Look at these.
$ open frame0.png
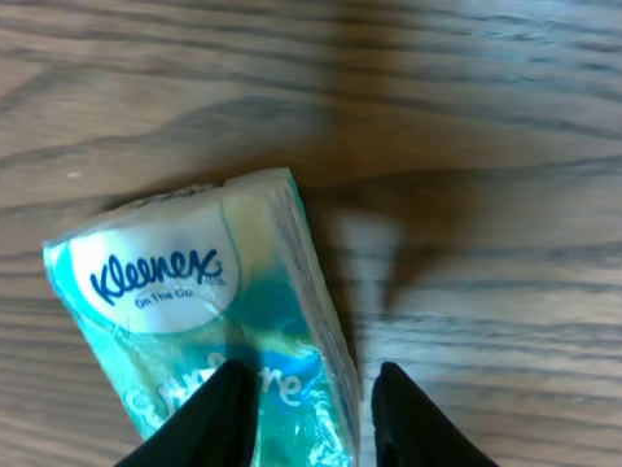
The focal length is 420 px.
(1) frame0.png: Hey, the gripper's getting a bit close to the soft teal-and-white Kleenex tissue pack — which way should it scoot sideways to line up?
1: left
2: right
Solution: 1
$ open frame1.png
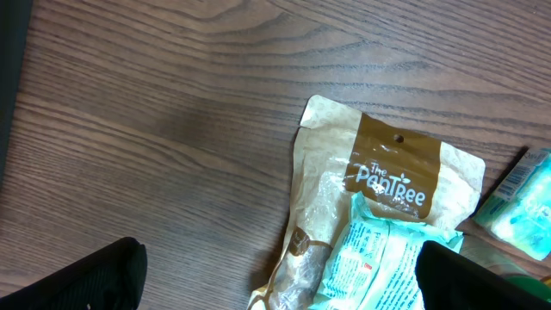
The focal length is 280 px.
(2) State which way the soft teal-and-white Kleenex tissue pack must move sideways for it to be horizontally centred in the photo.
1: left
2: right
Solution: 1
